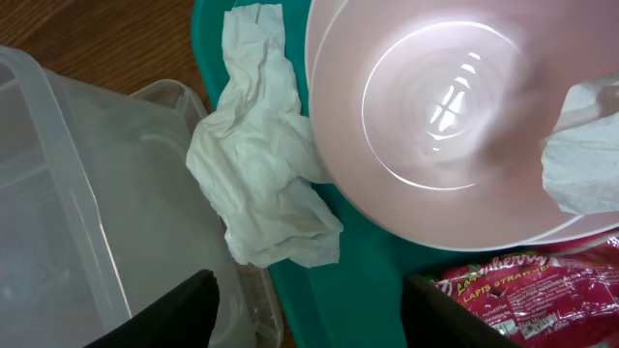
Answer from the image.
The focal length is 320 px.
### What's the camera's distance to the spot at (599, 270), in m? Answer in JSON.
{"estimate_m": 0.143}

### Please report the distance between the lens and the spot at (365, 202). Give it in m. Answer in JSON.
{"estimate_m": 0.137}

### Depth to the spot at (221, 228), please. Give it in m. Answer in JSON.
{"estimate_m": 0.205}

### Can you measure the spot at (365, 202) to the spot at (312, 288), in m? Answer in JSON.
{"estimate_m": 0.083}

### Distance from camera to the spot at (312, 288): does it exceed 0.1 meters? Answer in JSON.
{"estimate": true}

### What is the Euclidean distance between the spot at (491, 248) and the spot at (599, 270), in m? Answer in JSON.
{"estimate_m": 0.061}

